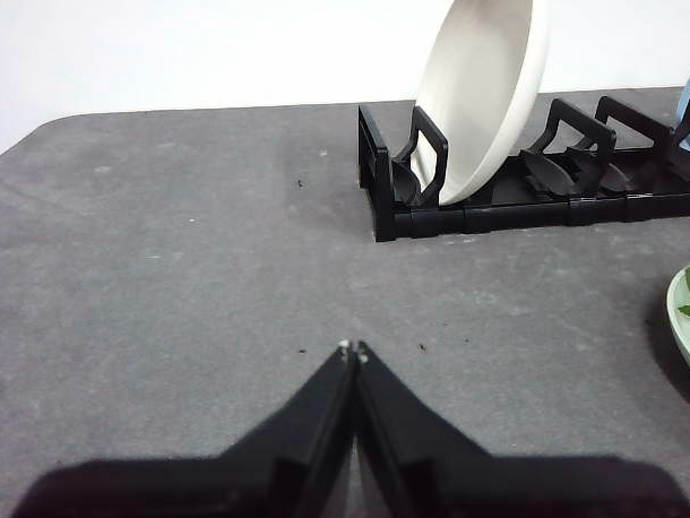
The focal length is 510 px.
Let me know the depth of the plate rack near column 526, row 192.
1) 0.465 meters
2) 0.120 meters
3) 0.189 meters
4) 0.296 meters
1
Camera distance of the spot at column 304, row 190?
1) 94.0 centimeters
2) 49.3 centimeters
2
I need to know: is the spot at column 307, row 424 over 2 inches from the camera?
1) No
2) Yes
2
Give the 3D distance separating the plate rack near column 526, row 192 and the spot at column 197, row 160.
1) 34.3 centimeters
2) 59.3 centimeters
1
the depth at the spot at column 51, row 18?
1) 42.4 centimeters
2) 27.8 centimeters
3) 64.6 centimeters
3
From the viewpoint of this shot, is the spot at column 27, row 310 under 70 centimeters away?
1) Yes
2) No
1
